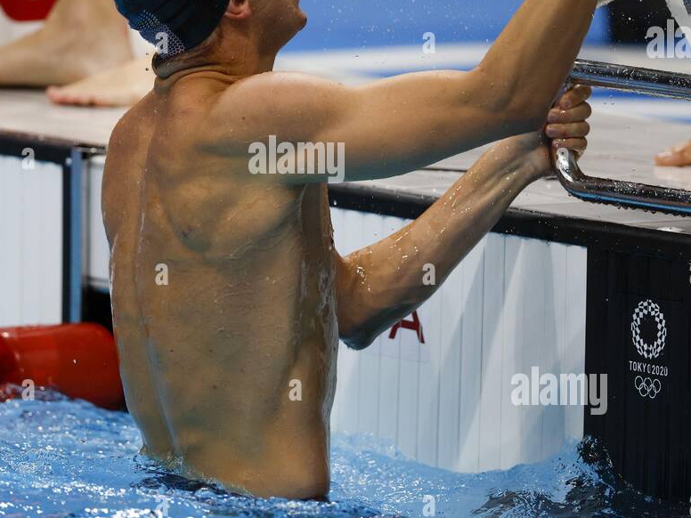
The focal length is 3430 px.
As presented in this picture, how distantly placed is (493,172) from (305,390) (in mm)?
678

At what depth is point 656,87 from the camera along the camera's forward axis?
5684mm

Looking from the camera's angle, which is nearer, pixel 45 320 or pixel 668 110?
pixel 45 320

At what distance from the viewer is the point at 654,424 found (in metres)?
5.93

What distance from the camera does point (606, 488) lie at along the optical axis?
6054 mm

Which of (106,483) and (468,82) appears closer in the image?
(468,82)

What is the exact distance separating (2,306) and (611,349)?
2.73 meters

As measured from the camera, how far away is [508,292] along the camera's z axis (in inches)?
252

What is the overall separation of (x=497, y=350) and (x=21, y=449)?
3.03 feet

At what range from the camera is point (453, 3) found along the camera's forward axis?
63.6 feet

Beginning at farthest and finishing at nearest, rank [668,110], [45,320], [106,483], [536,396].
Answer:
1. [668,110]
2. [45,320]
3. [536,396]
4. [106,483]

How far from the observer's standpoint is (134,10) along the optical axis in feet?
15.7

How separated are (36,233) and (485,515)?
2.56 meters

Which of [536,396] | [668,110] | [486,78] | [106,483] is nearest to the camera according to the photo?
[486,78]

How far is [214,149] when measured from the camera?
4711 millimetres

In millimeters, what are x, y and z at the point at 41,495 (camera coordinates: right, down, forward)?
(-460, 358, 5188)

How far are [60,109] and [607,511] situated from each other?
363cm

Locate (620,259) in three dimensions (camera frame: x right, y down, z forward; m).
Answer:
(0.48, 0.00, 5.95)

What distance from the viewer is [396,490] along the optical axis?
250 inches

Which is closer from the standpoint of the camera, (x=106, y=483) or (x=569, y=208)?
(x=106, y=483)

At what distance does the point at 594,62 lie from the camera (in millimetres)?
5787

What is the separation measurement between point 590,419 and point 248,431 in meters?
1.34

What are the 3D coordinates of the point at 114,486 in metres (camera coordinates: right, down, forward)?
(-0.35, 0.34, 5.17)
